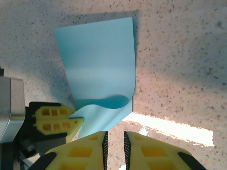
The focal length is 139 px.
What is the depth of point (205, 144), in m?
0.129
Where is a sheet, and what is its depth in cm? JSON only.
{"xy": [99, 60], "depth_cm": 17.2}
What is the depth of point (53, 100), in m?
0.243
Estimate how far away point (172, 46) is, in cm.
12.7
